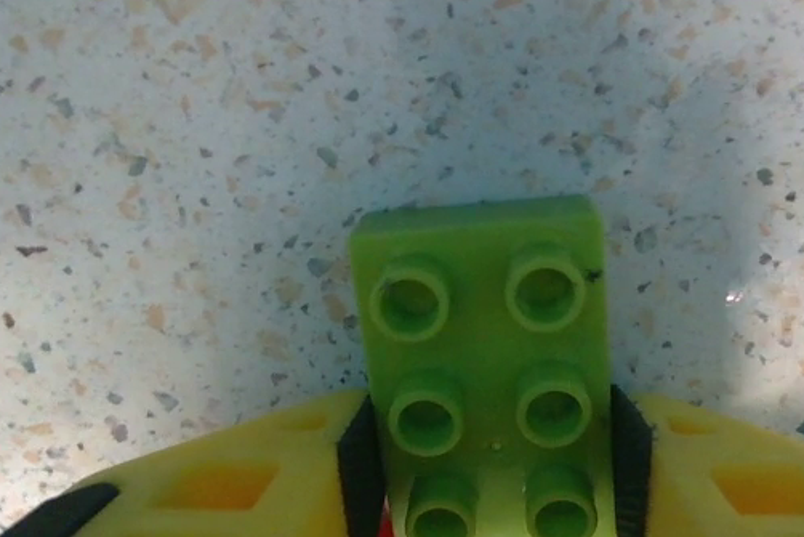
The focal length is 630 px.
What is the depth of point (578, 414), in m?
0.078
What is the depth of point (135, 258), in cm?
8.7
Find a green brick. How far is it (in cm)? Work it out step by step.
Location: (482, 297)
Opposite edges: (373, 399), (608, 386)
Size in pixels = √((608 - 373)² + (399 - 386)²) = 235 px
Actual size ≈ 3.0 cm
Distance from the camera = focal length × actual size / size in pixels = 630 × 3.0 / 235 = 8.0 cm
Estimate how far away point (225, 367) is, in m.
0.092
